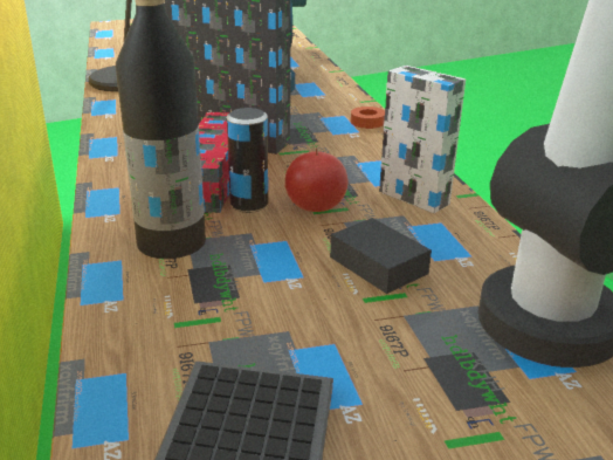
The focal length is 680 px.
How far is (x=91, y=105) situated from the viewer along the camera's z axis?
51.06 inches

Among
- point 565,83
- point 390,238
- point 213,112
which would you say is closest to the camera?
point 565,83

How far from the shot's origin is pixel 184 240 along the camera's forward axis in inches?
31.95

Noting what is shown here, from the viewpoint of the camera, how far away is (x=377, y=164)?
1065 mm

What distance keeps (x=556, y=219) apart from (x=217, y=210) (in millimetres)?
457

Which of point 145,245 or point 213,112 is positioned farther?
point 213,112

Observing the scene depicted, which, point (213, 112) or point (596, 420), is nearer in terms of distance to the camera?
point (596, 420)

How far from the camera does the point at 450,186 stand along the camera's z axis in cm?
93.4

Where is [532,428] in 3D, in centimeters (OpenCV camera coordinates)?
(18.8, 16.6, 59.9)

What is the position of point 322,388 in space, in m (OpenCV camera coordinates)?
(0.013, 0.140, 0.612)

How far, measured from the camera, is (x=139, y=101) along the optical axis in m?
0.718

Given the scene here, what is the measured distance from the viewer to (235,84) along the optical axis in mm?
1066

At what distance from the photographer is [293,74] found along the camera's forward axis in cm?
135.9

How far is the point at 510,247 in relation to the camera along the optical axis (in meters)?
0.856

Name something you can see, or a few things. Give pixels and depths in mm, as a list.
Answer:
- can (248,159): 879 mm
- box (233,29): 1023 mm

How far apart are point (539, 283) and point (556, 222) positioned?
0.080 metres

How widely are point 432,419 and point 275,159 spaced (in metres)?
0.569

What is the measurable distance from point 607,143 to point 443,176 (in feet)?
1.082
